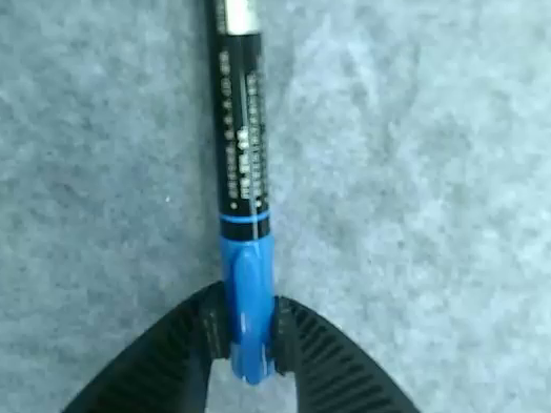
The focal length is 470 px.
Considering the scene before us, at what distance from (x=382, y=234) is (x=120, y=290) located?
0.074m

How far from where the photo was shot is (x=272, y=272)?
0.115m

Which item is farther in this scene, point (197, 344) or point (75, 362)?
point (75, 362)

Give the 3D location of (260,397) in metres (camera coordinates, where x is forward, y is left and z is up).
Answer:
(0.147, 0.005, -0.060)

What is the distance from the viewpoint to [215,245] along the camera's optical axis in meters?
0.124

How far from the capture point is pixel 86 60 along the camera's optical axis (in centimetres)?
10.6

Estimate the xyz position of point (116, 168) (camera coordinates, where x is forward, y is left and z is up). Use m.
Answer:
(0.117, 0.039, 0.009)

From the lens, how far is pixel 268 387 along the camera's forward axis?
0.145 metres

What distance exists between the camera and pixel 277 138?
0.362ft

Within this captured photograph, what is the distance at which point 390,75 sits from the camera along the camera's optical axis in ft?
0.335

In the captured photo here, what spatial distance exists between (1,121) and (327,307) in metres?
0.094

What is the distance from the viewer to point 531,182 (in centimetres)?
11.0

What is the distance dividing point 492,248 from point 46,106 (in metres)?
0.113

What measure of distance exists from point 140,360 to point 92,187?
0.047m

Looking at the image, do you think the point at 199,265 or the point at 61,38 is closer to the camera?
the point at 61,38

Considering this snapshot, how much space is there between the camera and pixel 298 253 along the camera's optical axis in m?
0.123

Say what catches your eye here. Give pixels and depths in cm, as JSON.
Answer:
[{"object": "black pen", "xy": [239, 150], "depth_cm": 9.8}]
